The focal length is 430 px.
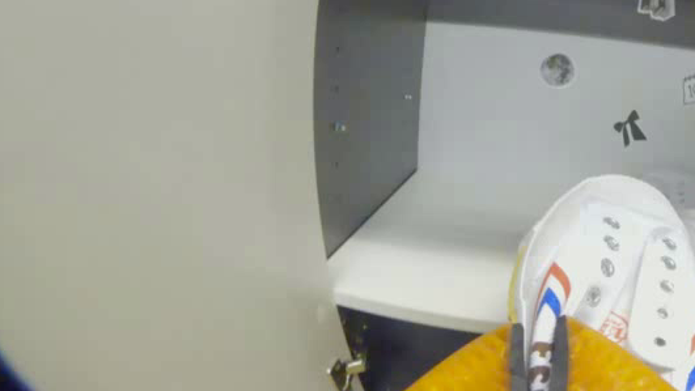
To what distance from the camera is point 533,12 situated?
0.224 m

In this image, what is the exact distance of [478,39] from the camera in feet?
0.813

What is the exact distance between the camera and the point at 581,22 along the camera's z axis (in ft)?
0.696

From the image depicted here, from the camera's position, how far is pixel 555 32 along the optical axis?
222 mm

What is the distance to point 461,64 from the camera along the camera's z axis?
261 millimetres

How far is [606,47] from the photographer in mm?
212

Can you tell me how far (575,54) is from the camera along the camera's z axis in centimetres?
22.3
